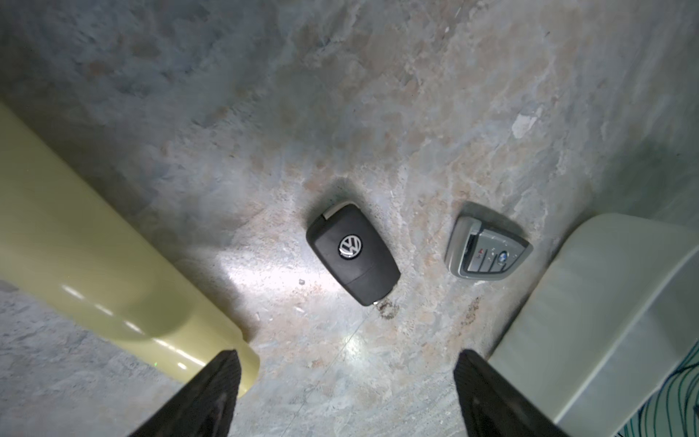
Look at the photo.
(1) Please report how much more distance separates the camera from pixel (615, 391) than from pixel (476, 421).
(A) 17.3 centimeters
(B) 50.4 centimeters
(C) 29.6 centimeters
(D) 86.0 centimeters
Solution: (A)
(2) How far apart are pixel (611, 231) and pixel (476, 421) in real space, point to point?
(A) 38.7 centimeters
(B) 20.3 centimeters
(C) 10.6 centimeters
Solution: (B)
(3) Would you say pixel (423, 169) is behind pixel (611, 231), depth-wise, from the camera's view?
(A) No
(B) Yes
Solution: (A)
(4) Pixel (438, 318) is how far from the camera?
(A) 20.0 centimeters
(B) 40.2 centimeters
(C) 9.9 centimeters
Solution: (A)
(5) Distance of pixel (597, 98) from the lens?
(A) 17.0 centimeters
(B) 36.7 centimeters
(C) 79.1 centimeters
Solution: (A)
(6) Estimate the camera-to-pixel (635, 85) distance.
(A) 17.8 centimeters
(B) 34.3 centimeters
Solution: (A)
